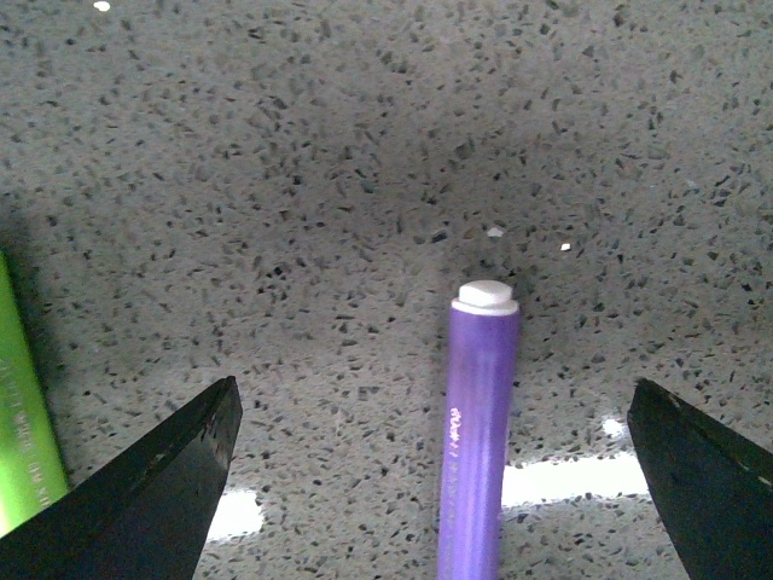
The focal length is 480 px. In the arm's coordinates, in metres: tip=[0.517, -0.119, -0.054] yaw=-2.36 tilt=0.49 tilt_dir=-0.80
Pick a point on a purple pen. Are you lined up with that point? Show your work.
Purple pen: pixel (484, 311)
Where the gripper would land: (418, 376)
Offset right in the picture ≈ 0.013 m
Offset up in the picture ≈ 0.019 m
Picture right, in the arm's axes = (cos(yaw), sin(yaw)) = (cos(-2.36), sin(-2.36)) = (-0.710, -0.704)
Picture up, in the arm's axes = (-sin(yaw), cos(yaw)) = (0.704, -0.710)
Move = offset right × picture right + offset up × picture up = 0.013 × (-0.710, -0.704) + 0.019 × (0.704, -0.710) = (0.004, -0.023) m
Goal = tip + move = (0.517, -0.119) + (0.004, -0.023) = (0.521, -0.142) m
Distance to move = √(0.004² + (-0.023)²) = 0.023 m
Lined up (within 0.02 m)? 0.023 ≥ 0.02, so no
